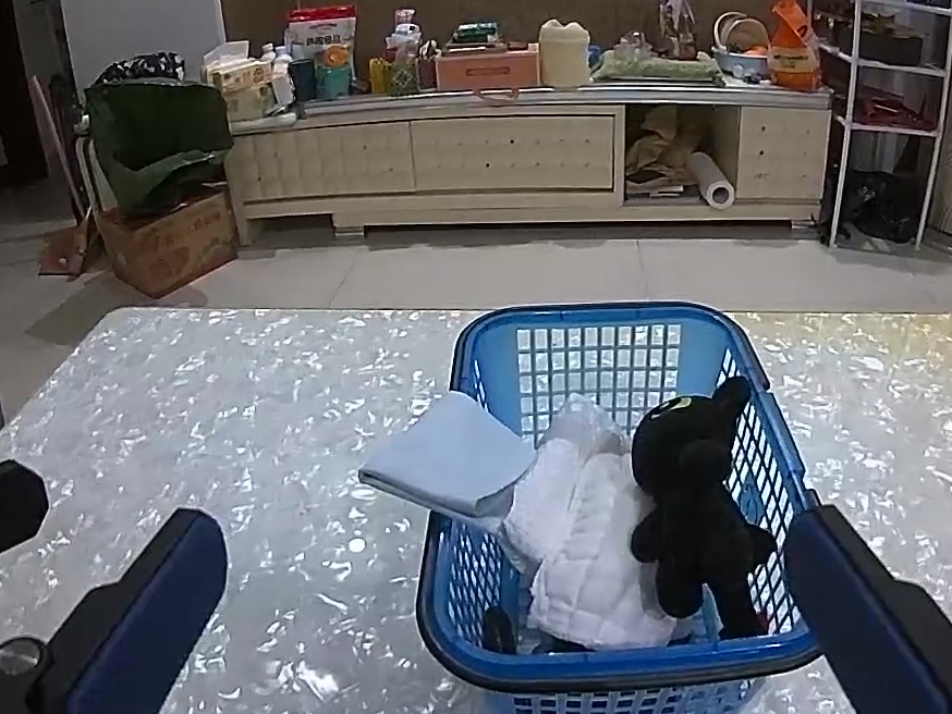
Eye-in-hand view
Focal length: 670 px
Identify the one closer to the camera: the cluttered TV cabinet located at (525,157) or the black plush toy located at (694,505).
The black plush toy.
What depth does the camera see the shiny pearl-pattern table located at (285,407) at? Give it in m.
Roughly 0.569 metres.
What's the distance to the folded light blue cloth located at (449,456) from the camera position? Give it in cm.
Roughly 30.9 centimetres.
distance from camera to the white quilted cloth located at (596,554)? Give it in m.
Roughly 0.342 metres.
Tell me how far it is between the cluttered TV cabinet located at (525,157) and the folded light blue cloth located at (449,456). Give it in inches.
Roughly 60.2 inches.
